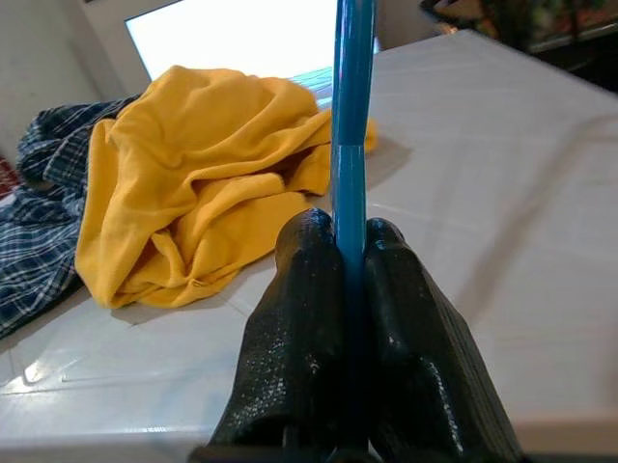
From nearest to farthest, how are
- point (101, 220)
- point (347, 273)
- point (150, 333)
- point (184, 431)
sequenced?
point (347, 273), point (184, 431), point (150, 333), point (101, 220)

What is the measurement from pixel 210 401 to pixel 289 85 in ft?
0.83

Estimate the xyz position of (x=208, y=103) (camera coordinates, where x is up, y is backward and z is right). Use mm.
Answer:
(95, -299, -77)

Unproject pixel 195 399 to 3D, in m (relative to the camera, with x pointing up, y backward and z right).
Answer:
(-0.074, -0.167, -0.048)

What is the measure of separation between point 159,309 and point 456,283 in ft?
0.54

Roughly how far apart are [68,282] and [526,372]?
0.29 metres

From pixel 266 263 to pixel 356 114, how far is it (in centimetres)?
16.5

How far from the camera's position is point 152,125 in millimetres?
279

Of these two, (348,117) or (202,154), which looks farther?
(202,154)

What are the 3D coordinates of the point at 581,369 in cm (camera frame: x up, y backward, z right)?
(-4.7, -12.9, 9.1)

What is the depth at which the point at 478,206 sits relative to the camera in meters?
0.22

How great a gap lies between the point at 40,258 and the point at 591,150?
0.40 metres

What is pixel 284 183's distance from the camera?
0.31 metres

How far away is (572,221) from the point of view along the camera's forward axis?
188 mm

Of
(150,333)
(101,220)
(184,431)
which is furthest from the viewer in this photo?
(101,220)

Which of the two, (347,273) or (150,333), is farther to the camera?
(150,333)

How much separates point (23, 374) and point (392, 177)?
25.7 centimetres

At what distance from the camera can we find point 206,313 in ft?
0.70

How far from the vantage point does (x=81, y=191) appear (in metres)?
0.38

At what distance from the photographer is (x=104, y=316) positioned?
23.9 cm

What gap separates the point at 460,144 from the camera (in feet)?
0.96

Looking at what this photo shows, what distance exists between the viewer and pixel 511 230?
194 millimetres

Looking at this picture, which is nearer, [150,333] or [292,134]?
[150,333]
